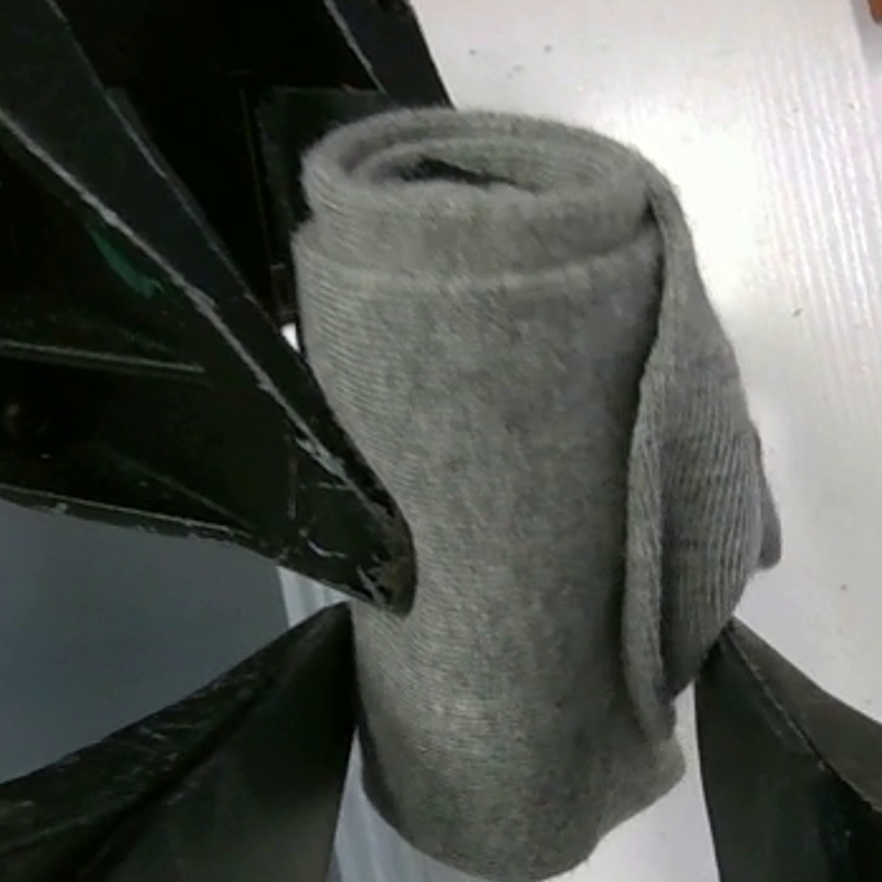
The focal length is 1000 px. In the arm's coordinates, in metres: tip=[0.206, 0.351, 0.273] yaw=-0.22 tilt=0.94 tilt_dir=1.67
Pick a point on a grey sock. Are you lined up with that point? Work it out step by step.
Grey sock: pixel (524, 357)
Going straight down, the gripper lands at: (522, 626)
Error right in the picture ≈ 0.021 m
Error up in the picture ≈ 0.033 m
Picture right, in the arm's axes = (cos(yaw), sin(yaw)) = (cos(-0.22), sin(-0.22)) = (0.976, -0.218)
Picture up, in the arm's axes = (-sin(yaw), cos(yaw)) = (0.218, 0.976)
Move = error right × picture right + error up × picture up = 0.021 × (0.976, -0.218) + 0.033 × (0.218, 0.976) = (0.028, 0.028) m
Target = tip + move = (0.206, 0.351) + (0.028, 0.028) = (0.234, 0.379) m
Length of the move = √(0.028² + 0.028²) = 0.040 m
Lined up (within 0.02 m)? 0.040 ≥ 0.02, so no
